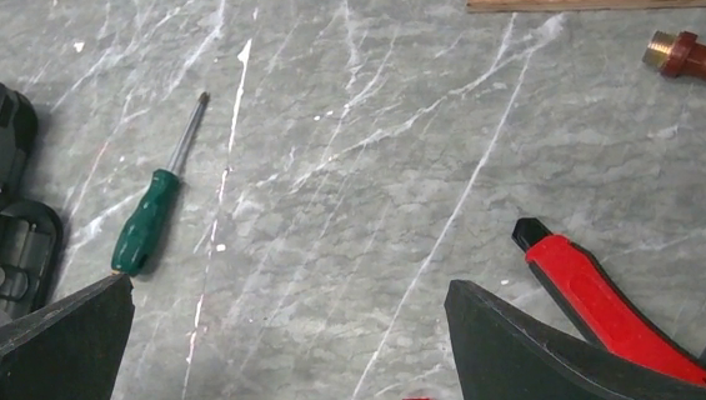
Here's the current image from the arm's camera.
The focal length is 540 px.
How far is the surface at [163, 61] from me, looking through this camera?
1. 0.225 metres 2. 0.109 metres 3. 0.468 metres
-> 3
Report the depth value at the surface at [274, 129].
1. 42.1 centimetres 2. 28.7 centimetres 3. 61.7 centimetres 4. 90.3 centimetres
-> 1
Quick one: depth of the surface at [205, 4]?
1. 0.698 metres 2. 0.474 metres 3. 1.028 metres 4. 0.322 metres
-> 2
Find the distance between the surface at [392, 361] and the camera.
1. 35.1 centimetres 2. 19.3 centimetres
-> 1
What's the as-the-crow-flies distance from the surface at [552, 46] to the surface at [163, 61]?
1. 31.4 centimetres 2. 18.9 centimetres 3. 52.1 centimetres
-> 1
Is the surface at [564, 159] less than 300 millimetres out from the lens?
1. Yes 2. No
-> 2
